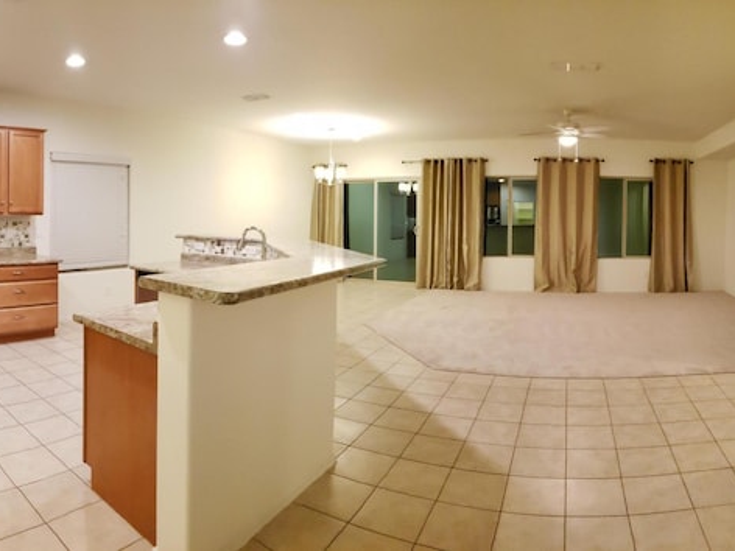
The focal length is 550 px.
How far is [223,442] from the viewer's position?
1956 mm

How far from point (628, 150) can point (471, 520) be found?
28.3 ft

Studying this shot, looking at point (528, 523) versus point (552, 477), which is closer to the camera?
point (528, 523)

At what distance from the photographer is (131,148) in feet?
22.3

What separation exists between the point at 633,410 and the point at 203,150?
637 centimetres

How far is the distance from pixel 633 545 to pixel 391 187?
8.73m

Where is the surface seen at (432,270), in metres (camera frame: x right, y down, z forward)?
(1.12, -0.10, 9.82)

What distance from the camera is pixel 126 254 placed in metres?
6.86

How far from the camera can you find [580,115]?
6.98 meters

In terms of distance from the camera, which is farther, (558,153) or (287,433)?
(558,153)

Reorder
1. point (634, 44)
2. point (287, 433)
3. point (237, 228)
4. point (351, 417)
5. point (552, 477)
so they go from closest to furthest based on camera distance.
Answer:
1. point (287, 433)
2. point (552, 477)
3. point (351, 417)
4. point (634, 44)
5. point (237, 228)

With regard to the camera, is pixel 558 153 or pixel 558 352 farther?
pixel 558 153

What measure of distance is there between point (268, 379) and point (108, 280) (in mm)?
5261

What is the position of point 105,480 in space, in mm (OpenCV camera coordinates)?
(-1164, 908, 2363)

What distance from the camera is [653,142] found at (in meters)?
9.35

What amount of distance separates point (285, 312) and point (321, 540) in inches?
36.0

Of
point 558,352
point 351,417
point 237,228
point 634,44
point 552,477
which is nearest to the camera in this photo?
point 552,477

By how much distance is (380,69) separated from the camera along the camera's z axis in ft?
15.9

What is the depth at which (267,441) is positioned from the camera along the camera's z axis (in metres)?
2.22

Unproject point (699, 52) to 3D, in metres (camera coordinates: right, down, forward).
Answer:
(2.55, -1.72, 4.45)

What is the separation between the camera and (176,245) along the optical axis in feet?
24.7

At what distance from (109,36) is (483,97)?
3.75 metres

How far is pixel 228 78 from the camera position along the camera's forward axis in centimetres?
516
